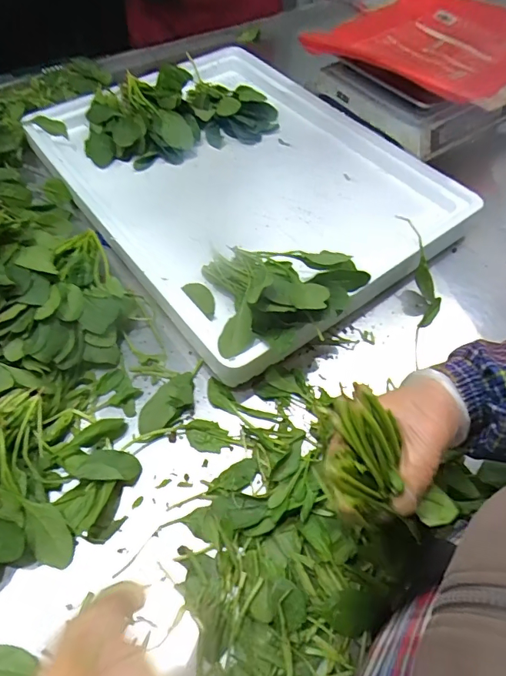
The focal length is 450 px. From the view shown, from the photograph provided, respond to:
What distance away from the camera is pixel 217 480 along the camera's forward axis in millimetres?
457

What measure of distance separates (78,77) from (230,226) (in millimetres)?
508

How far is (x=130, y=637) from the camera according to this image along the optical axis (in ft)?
1.266

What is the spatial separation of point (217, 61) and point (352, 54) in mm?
264

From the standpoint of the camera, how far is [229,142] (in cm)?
74.7

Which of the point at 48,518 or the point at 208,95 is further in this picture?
the point at 208,95

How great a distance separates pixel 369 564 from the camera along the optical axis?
0.395 m

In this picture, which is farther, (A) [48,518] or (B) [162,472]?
(B) [162,472]

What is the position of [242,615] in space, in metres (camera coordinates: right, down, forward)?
(-0.009, 0.237, 0.385)

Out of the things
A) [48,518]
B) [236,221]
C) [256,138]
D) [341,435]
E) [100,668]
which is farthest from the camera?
[256,138]

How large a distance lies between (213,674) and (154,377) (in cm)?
29.1

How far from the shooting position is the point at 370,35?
707 mm

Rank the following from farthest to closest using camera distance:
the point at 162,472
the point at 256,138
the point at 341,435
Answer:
the point at 256,138 > the point at 162,472 > the point at 341,435

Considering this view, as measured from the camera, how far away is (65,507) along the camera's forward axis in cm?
43.6

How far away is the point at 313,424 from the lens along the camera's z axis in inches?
19.25

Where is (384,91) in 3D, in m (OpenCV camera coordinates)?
(0.202, -0.378, 0.692)

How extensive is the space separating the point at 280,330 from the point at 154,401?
16.1 cm

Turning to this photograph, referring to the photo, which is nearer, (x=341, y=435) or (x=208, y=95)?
(x=341, y=435)

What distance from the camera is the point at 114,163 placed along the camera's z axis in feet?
2.346

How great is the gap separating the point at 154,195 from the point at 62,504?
1.469 feet

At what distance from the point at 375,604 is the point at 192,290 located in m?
0.377

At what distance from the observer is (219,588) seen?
40.1cm

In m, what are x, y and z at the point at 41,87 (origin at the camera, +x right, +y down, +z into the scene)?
(-0.406, -0.480, 0.864)
